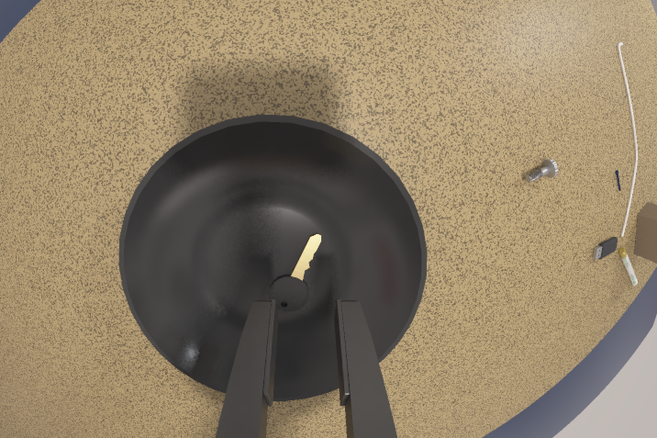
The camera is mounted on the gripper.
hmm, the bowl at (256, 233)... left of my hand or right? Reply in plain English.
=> Compared with the jaws, the bowl at (256, 233) is off to the left.
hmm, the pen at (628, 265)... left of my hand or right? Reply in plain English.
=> Compared with the jaws, the pen at (628, 265) is off to the right.
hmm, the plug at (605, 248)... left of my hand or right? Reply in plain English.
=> Compared with the jaws, the plug at (605, 248) is off to the right.
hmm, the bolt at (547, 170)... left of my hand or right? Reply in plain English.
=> Compared with the jaws, the bolt at (547, 170) is off to the right.
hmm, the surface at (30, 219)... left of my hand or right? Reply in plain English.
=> Compared with the jaws, the surface at (30, 219) is off to the left.
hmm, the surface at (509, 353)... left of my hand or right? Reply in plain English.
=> Compared with the jaws, the surface at (509, 353) is off to the right.
